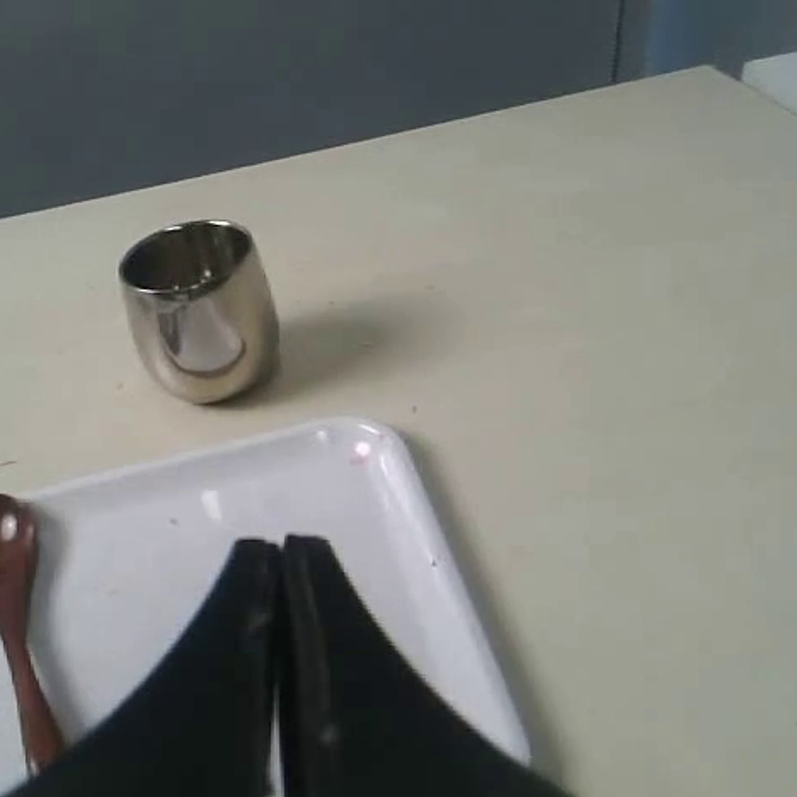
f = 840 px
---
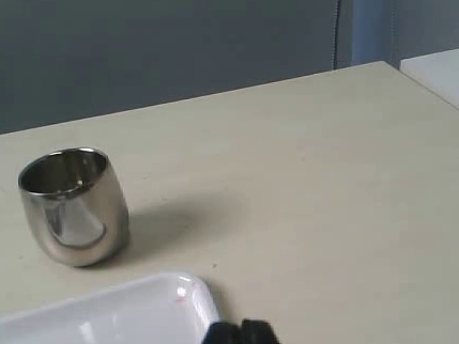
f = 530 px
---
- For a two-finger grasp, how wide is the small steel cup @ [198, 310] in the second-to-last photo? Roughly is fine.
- Probably around 7 cm.
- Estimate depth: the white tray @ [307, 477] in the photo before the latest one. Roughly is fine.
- That's 37 cm.
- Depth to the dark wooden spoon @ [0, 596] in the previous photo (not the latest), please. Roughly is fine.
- 34 cm or so.
